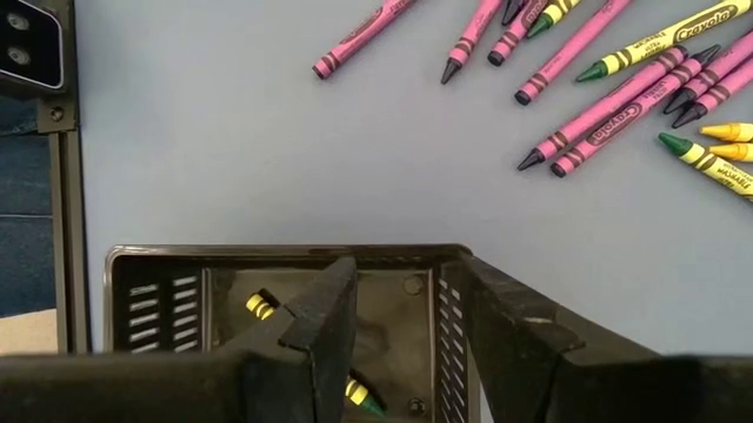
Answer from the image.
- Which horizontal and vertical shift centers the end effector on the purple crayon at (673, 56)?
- 0.129 m right and 0.060 m up, then it's aligned.
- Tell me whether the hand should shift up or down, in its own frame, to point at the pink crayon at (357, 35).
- In the tool frame, pointing straight at the pink crayon at (357, 35) requires the gripper to move up.
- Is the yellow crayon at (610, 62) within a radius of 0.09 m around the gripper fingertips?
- No.
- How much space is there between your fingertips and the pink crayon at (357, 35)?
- I'd put it at 0.142 m.
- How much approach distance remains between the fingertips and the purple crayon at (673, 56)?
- 0.095 m.
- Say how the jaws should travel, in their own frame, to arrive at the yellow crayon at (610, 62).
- The fingertips will meet the yellow crayon at (610, 62) after a gripper-frame move of 0.101 m right, 0.058 m up and 0.098 m forward.
